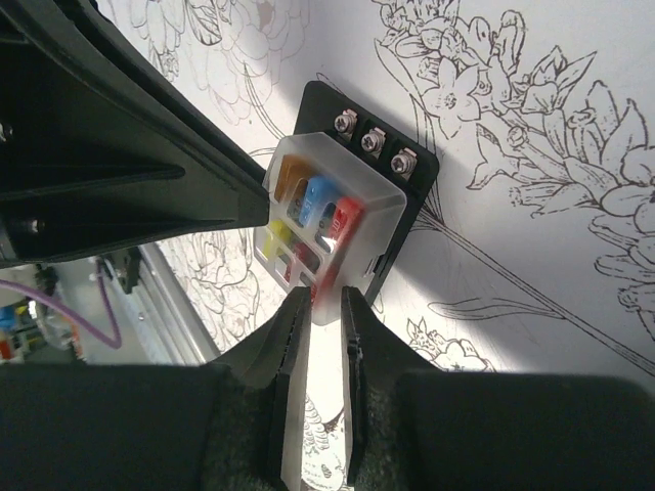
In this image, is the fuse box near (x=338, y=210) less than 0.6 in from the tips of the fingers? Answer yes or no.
No
